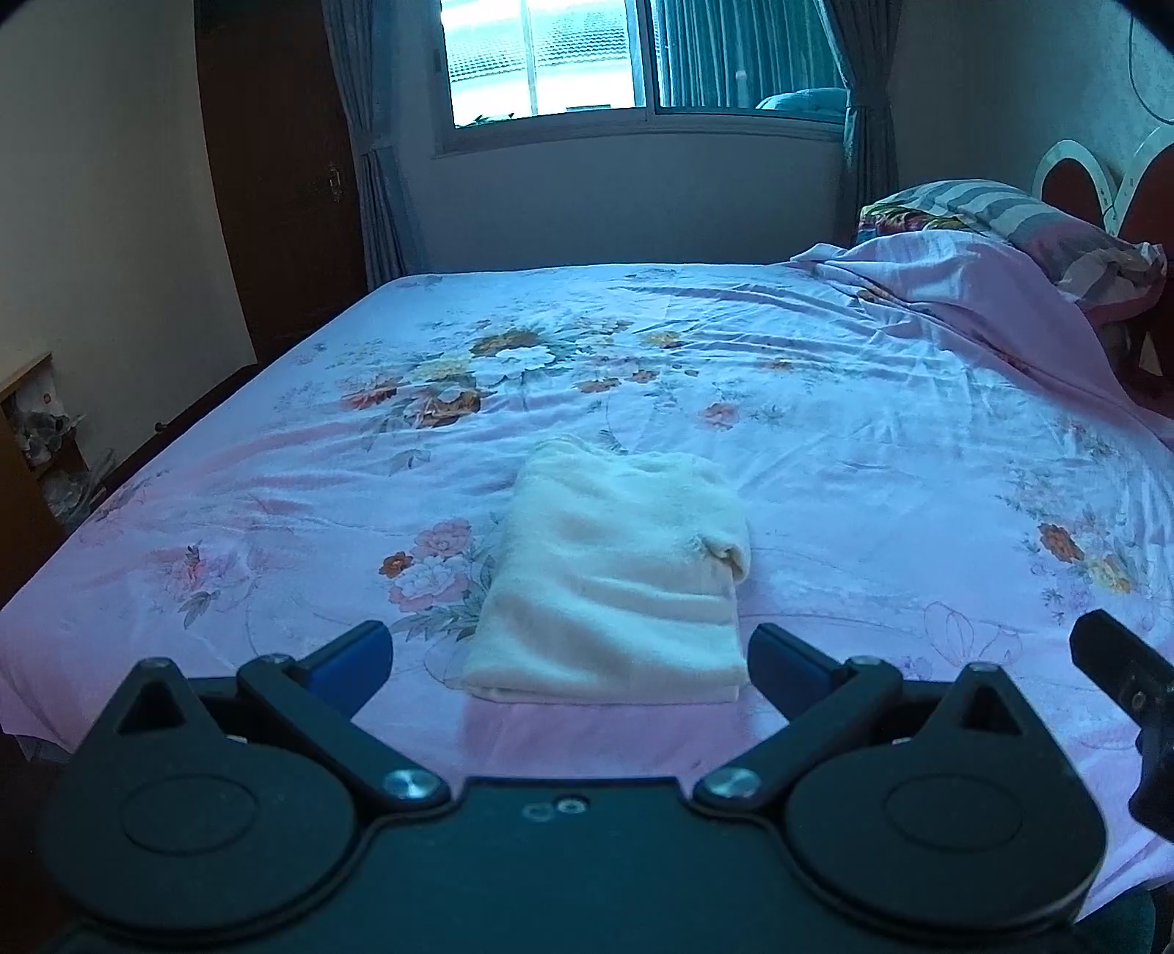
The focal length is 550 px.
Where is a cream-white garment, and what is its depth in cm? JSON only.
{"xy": [613, 579], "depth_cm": 39.9}
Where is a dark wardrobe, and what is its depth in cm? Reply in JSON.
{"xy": [279, 169], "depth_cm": 193.2}
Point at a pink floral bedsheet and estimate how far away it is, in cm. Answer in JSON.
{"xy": [843, 439], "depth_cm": 57.7}
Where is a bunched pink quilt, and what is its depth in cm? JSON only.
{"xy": [976, 293], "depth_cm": 72.9}
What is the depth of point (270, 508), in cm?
58.5
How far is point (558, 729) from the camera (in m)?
0.331
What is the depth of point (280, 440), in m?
0.722
